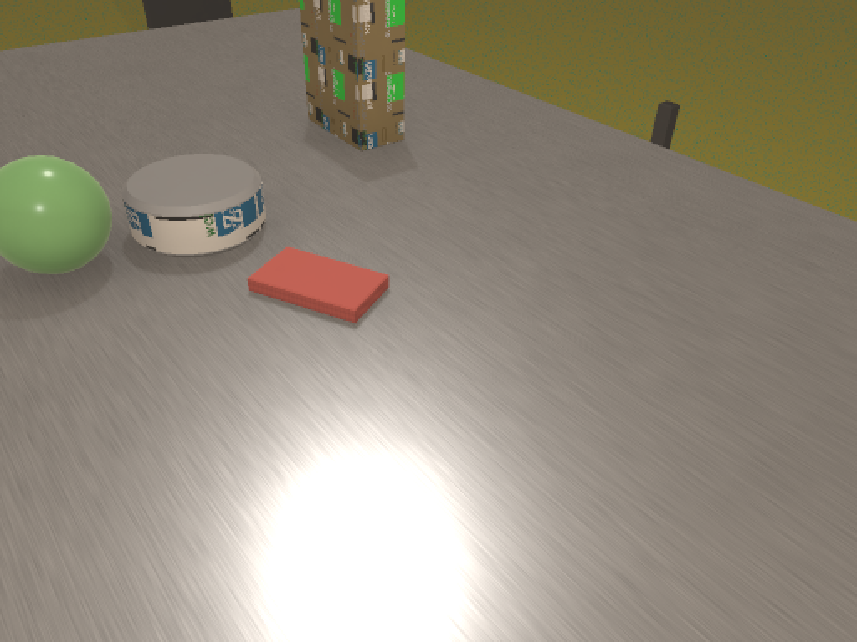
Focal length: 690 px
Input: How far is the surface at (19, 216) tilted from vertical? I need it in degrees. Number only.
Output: 27
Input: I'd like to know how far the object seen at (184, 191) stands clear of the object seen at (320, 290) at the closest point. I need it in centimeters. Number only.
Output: 3.1
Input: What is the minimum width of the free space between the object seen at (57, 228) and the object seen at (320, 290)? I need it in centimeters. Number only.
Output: 8.7
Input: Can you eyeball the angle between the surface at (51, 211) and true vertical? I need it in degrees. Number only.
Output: 28
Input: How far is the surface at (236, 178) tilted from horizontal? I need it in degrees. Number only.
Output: 0
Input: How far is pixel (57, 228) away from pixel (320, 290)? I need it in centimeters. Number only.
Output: 14.3
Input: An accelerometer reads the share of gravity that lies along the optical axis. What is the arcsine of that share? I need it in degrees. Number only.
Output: 37
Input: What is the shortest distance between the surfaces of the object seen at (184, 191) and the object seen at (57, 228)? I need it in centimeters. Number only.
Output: 0.9
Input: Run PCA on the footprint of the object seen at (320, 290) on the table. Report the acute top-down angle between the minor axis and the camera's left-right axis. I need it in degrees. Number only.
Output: 66
